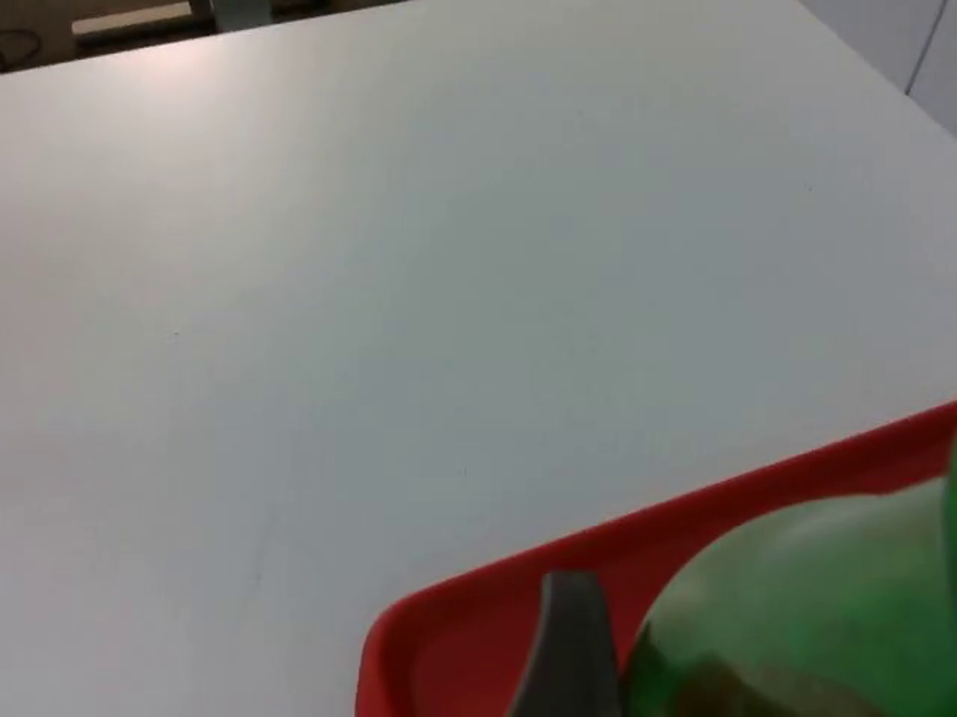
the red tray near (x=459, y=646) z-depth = 34 centimetres
